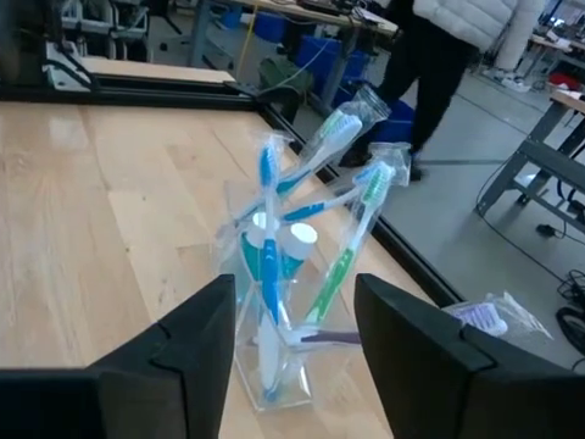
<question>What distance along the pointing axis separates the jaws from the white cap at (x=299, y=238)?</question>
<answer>The white cap at (x=299, y=238) is 18.1 cm ahead.</answer>
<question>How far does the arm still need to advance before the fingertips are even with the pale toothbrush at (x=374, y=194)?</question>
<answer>17.1 cm.</answer>
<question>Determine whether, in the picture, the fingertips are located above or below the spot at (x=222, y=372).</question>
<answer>In the picture, the fingertips are above the spot at (x=222, y=372).</answer>
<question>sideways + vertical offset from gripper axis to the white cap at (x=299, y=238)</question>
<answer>The sideways and vertical offset from the gripper's axis to the white cap at (x=299, y=238) is 2.1 cm right and 6.2 cm down.</answer>
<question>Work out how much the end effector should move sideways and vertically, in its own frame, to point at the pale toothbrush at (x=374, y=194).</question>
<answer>The sideways and vertical offset from the gripper's axis to the pale toothbrush at (x=374, y=194) is 7.2 cm right and 2.4 cm down.</answer>
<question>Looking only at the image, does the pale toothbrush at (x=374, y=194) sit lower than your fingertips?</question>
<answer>No.</answer>
